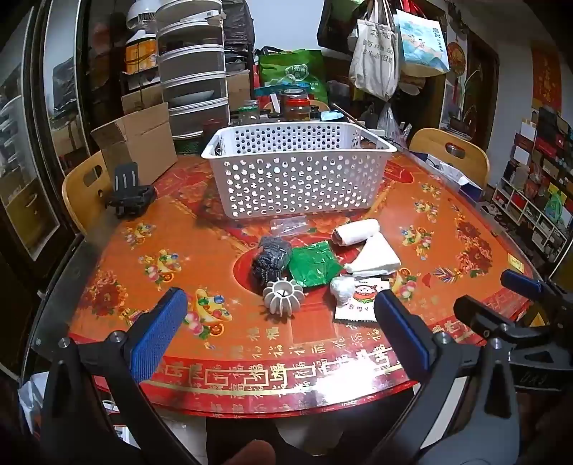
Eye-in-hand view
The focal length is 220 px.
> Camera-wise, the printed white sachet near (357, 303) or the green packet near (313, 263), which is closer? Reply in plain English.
In this photo, of the printed white sachet near (357, 303) and the green packet near (313, 263), the one closer to the camera is the printed white sachet.
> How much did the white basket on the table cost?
Can't tell from the photo.
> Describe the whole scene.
A table with a shiny orange and red floral cover stands in a cluttered room, with a white perforated basket and a group of small items on it. Black and blue robot gripper parts reach in from the lower left and right. Wooden chairs, a cardboard box, stacked containers and hanging bags are around and behind the table.
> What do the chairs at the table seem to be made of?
Wood, by the look of them.
